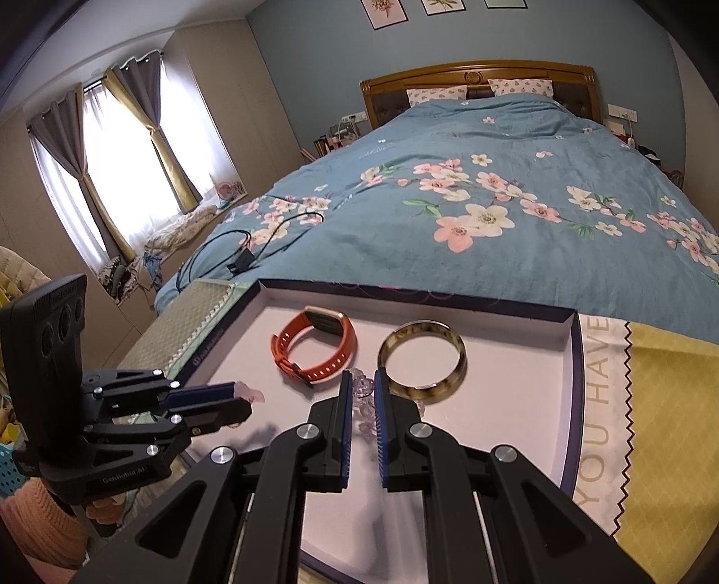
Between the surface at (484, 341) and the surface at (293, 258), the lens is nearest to the surface at (484, 341).
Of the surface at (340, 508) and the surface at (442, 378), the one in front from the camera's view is the surface at (340, 508).
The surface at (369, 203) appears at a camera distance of 0.525 meters.
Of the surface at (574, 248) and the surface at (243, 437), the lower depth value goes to the surface at (243, 437).
